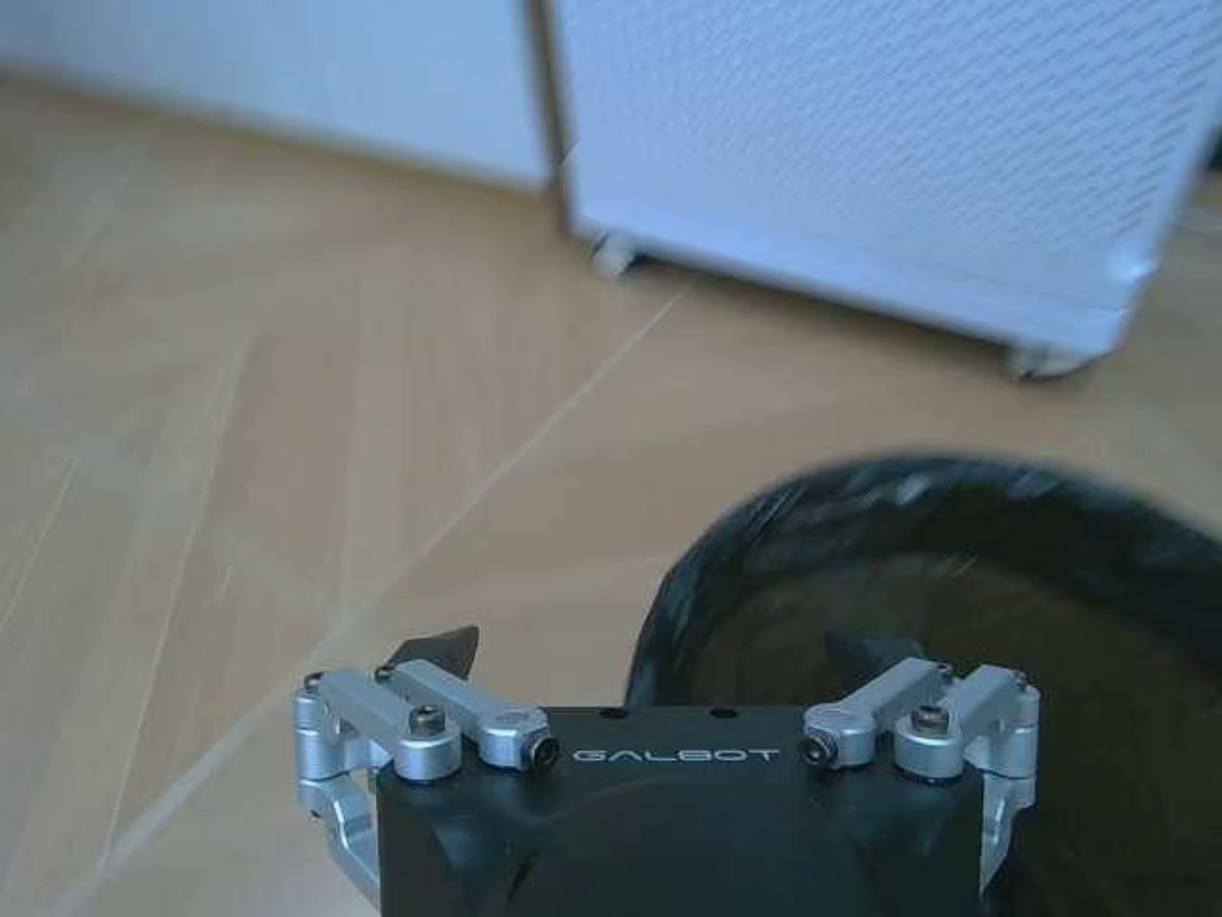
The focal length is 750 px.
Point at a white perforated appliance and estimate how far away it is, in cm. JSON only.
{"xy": [974, 167], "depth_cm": 58.5}
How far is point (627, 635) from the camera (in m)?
0.551
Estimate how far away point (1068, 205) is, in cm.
56.5
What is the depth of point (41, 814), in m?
0.496
